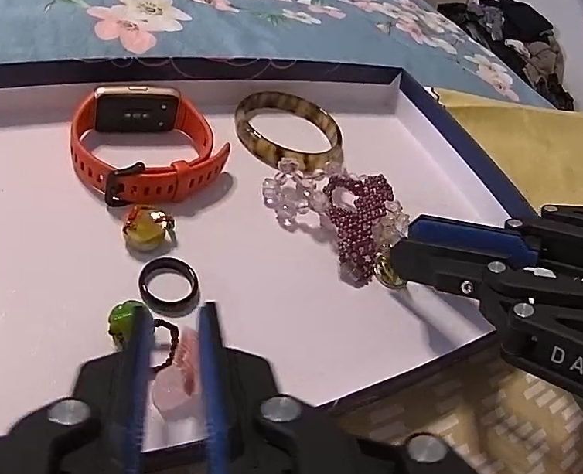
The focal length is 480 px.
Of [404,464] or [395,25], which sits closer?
[404,464]

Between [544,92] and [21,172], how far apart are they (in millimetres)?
1712

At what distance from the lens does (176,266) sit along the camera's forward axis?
17.9 centimetres

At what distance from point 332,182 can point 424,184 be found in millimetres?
88

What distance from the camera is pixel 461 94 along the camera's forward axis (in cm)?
38.0

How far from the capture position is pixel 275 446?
0.257ft

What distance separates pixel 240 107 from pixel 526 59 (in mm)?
1570

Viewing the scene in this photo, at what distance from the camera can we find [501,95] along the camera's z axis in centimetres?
70.7

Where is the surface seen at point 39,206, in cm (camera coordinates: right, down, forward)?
(-10.3, -1.2, 17.7)

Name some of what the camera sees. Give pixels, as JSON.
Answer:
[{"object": "mottled amber bangle", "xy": [289, 131]}, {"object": "orange smartwatch", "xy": [144, 152]}, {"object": "purple bead bracelet", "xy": [357, 226]}, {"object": "yellow-stone ring", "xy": [146, 233]}, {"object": "green-stone ring", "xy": [123, 322]}, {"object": "black ring", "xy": [169, 288]}]

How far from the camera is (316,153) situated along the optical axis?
0.804ft

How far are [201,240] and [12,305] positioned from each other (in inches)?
3.19

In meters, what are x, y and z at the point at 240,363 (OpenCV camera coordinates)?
(-0.010, 0.027, 0.101)

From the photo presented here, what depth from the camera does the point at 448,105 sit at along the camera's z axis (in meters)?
0.36

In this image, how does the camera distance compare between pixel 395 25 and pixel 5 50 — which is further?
pixel 395 25

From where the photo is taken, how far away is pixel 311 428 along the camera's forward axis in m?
0.08

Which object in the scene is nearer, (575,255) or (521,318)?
(521,318)

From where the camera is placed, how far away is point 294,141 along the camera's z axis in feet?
0.87
